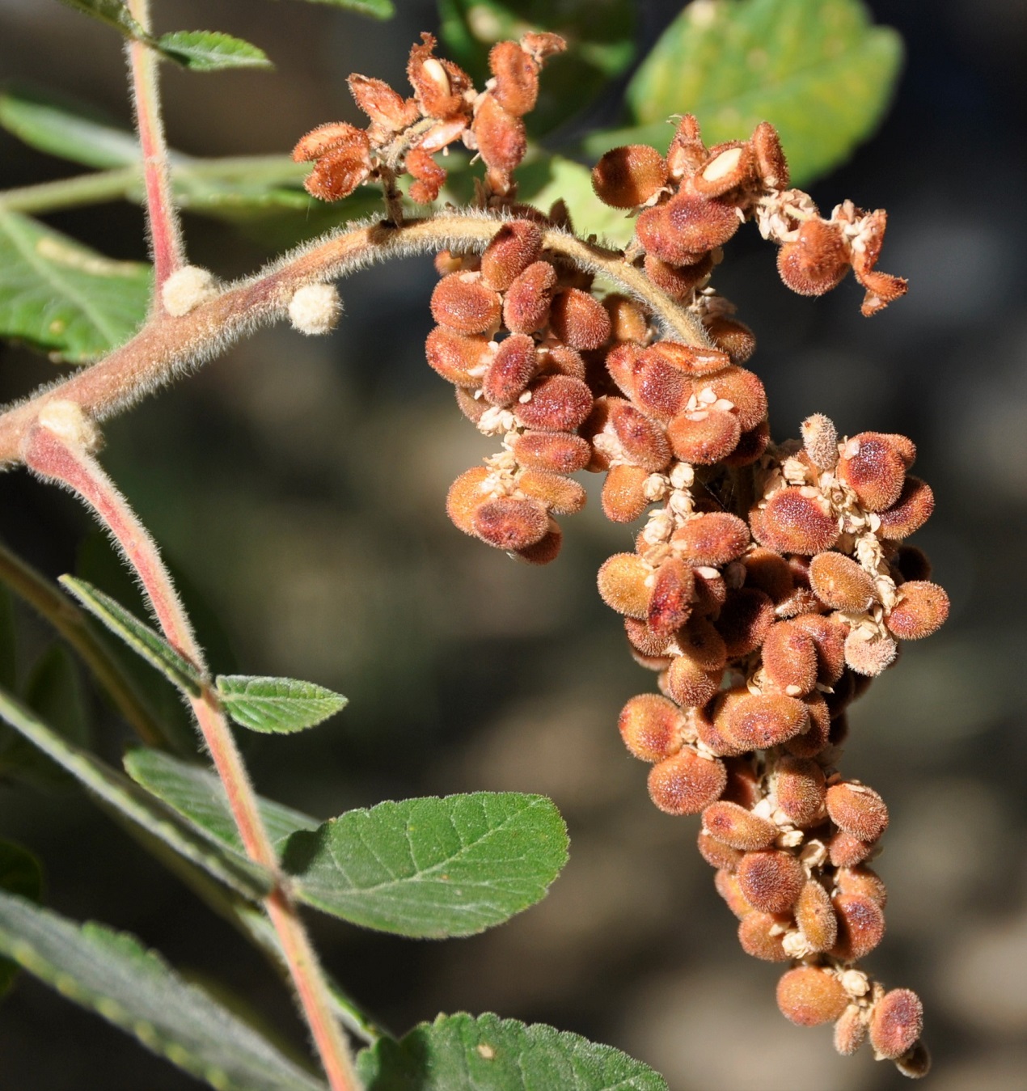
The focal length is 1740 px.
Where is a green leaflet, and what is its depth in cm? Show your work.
Location: (433, 862)
Edge pixels: (293, 875), (565, 849)
Span in pixels = √((565 − 293)² + (875 − 849)²) = 273 px
Actual span ≈ 1.9 cm
Distance from the camera = focal length × actual span / span in pixels = 1740 × 1.9 / 273 = 12.1 cm
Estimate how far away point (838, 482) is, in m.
0.119
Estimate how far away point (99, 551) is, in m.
0.158
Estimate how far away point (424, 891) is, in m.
0.120
